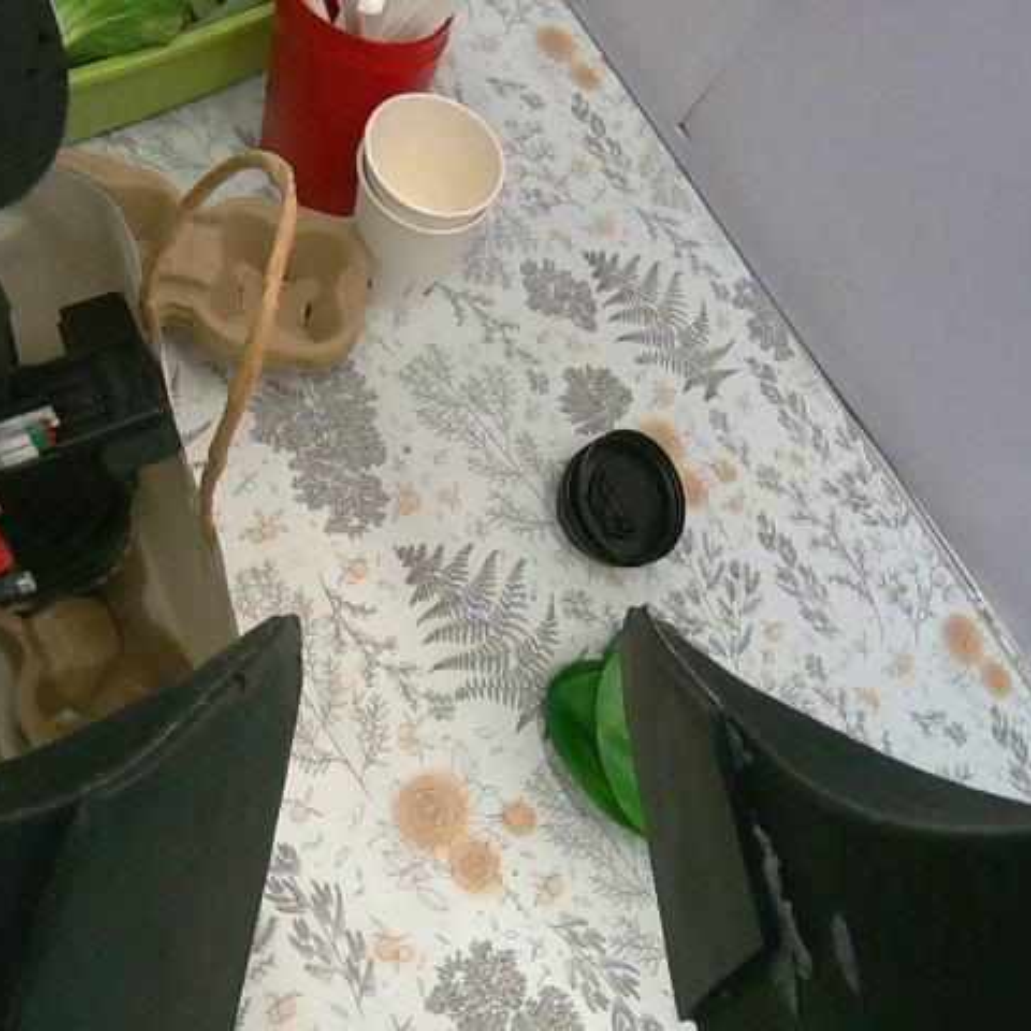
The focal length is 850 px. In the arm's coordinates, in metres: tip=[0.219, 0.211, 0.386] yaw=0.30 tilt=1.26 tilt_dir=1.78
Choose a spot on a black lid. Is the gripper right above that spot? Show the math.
Black lid: pixel (619, 488)
Spot straight below the gripper: (277, 788)
Offset right in the picture ≈ 0.211 m
Offset up in the picture ≈ 0.203 m
Picture right, in the arm's axes = (cos(yaw), sin(yaw)) = (cos(0.30), sin(0.30)) = (0.955, 0.296)
Picture up, in the arm's axes = (-sin(yaw), cos(yaw)) = (-0.296, 0.955)
Move = offset right * picture right + offset up * picture up = 0.211 * (0.955, 0.296) + 0.203 * (-0.296, 0.955) = (0.141, 0.256) m
Target = tip + move = (0.219, 0.211) + (0.141, 0.256) = (0.360, 0.467) m
Length of the move = sqrt(0.141^2 + 0.256^2) = 0.292 m
Lined up (within 0.02 m)? 0.292 >= 0.02, so no
